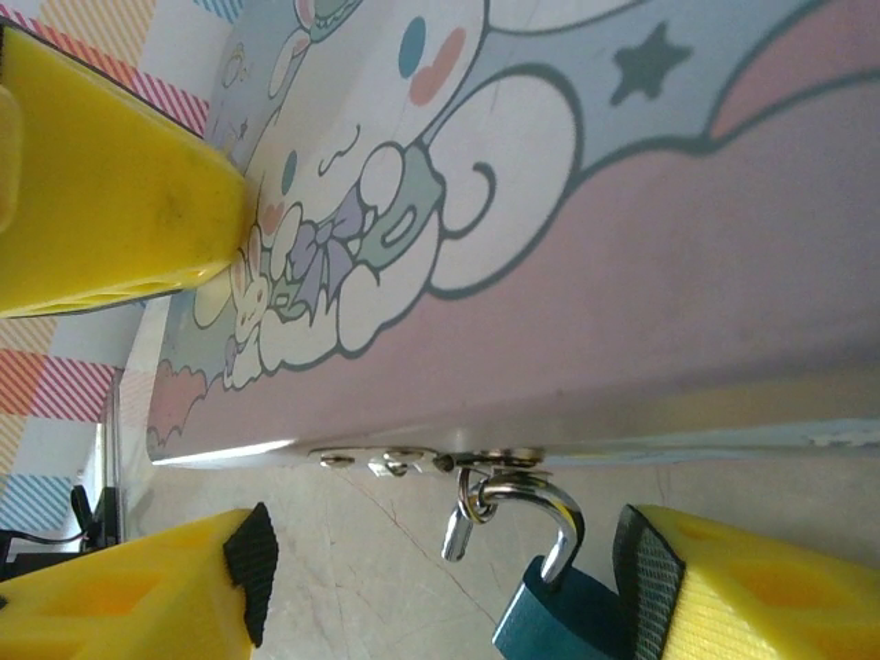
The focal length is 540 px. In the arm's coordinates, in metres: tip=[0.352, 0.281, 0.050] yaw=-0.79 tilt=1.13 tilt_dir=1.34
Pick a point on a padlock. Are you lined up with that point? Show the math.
Padlock: pixel (564, 615)
Going straight down, the gripper lands at: (577, 541)
Error right in the image ≈ 0.013 m (measured parallel to the ground, though from here the point appears left of the landing spot)
Error up in the image ≈ -0.013 m
Image right, in the arm's axes = (cos(yaw), sin(yaw)) = (cos(-0.79), sin(-0.79)) = (0.704, -0.710)
Image up, in the arm's axes = (-sin(yaw), cos(yaw)) = (0.710, 0.704)
Move = error right · image right + error up · image up = 0.013 · (0.704, -0.710) + (-0.013) · (0.710, 0.704) = (0.000, -0.018) m
Goal = tip + move = (0.352, 0.281) + (0.000, -0.018) = (0.352, 0.263) m
Length of the move = √(0.000² + (-0.018)²) = 0.018 m
Lined up (within 0.02 m)? 0.018 < 0.02, so yes
